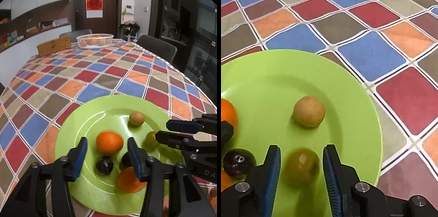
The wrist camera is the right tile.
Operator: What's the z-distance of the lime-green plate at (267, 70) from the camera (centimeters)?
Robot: 20.6 cm
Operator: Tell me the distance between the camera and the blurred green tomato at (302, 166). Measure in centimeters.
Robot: 13.2 cm
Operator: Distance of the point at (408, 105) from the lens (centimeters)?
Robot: 19.3 cm
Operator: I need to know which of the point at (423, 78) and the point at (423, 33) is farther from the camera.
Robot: the point at (423, 33)
